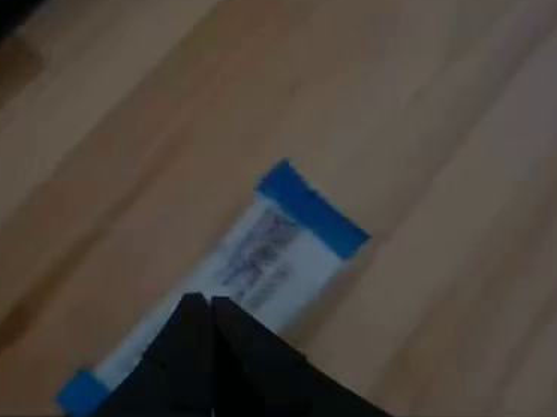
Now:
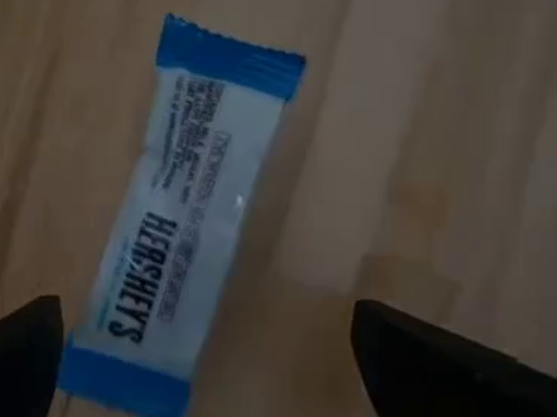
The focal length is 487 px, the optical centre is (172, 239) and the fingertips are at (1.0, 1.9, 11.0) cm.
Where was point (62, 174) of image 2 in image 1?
[142, 236]
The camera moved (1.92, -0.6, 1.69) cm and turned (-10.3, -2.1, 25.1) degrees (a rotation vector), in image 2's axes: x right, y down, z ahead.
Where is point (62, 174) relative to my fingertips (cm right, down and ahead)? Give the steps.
Match in image 1: (142, 236)
Lens distortion: small
Without the rotation = (142, 236) rotated by (10.3, 2.1, -25.1) degrees = (142, 160)
Disparity in x = 142 - 62 = 80 px
Pixels from centre = 142 - 172 = -30 px
Depth = (focal length × move right - pixels from centre × move ahead) / disparity = (487 × 1.92 - (-30) × 1.69) / 80 = (935.04 - (-50.7)) / 80 = 985.74 / 80 = 12.3 cm
Right of the camera = (x - centre x) × depth / focal length = (62 - 172) × 12.3 / 487 = -2.8 cm
Down from the camera = (y - centre y) × depth / focal length = (174 - 239) × 12.3 / 487 = -1.6 cm
Offset = (right, down, depth) - fingertips = (-2.8, -1.6, 12.3) - (1.0, 1.9, 11.0) = (-3.8, -3.5, 1.3) cm
Would closing now pinch that exact spot? no
